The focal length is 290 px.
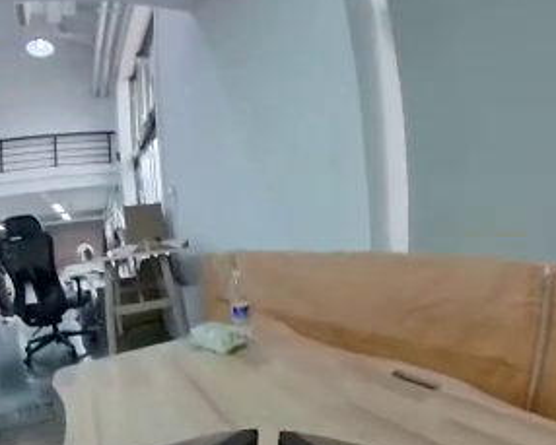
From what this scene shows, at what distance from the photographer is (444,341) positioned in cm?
58.8

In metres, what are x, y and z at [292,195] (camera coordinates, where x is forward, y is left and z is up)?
(1.146, -0.055, 0.106)

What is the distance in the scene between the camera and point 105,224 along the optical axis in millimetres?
5716

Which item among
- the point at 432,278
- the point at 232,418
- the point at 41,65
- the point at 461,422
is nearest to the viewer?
the point at 461,422

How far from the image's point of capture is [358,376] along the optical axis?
0.61 m

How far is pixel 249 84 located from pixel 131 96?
540.1 cm

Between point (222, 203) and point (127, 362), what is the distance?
1046mm

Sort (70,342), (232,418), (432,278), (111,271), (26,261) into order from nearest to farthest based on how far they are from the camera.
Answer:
(232,418) → (432,278) → (111,271) → (26,261) → (70,342)

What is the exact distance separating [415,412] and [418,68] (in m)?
0.98

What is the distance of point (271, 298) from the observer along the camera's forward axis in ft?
3.82

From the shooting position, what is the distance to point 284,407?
1.675ft

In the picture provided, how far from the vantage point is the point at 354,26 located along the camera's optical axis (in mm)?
897

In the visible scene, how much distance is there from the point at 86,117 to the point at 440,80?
272.07 inches

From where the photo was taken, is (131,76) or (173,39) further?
(131,76)

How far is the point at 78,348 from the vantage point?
7.408ft

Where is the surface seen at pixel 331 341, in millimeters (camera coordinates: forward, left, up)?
(887, -176, -379)

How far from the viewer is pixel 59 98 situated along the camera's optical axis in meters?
5.43

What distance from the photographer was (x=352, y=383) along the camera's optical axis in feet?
1.89

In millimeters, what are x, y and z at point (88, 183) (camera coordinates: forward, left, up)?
(5781, 4011, 980)

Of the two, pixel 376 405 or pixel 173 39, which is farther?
pixel 173 39

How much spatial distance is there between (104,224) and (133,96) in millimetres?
2659

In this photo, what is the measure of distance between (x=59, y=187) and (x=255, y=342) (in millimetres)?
6656
